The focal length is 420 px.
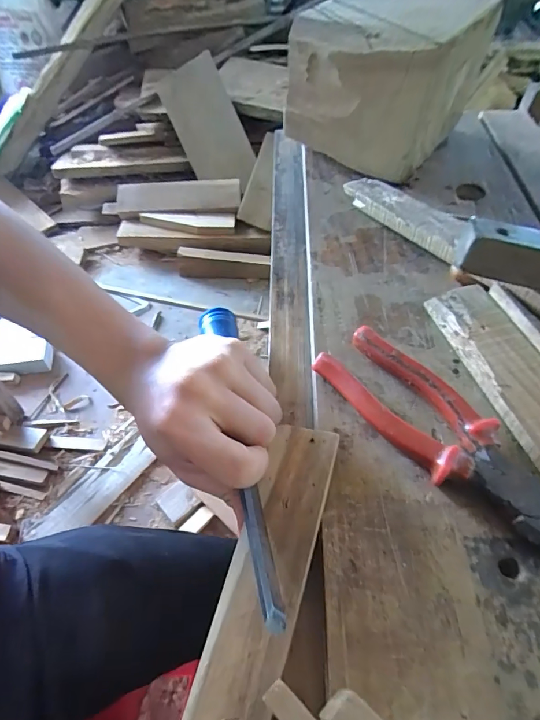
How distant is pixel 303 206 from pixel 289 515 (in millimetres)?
318

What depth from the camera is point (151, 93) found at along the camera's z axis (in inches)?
76.86

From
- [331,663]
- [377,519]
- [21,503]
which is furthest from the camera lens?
[21,503]

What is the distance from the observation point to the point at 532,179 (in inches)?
17.62

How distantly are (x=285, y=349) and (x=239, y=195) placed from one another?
1688mm

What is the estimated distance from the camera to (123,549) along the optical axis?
1.305 ft

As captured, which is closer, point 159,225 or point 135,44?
point 159,225

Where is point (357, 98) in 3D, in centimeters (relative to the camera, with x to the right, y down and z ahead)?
(7.7, -22.6, 41.6)

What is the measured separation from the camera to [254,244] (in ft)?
5.71

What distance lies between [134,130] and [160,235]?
662mm

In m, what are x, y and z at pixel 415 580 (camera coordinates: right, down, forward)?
(0.072, 0.110, 0.195)

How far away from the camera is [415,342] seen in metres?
0.30

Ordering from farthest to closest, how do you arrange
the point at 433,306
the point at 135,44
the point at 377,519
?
1. the point at 135,44
2. the point at 433,306
3. the point at 377,519

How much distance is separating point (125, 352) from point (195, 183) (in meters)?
1.75

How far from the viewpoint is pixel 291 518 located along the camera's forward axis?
21.4 cm

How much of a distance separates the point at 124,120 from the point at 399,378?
2277mm

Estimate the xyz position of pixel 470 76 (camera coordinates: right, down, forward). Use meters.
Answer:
(0.191, -0.263, 0.457)

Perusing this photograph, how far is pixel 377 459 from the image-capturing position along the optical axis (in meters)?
0.24

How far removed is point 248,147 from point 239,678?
2.06 m

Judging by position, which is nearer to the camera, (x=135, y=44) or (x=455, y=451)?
(x=455, y=451)

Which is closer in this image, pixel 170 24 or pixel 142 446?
pixel 142 446

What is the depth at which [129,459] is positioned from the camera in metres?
1.18

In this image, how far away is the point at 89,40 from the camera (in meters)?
1.87
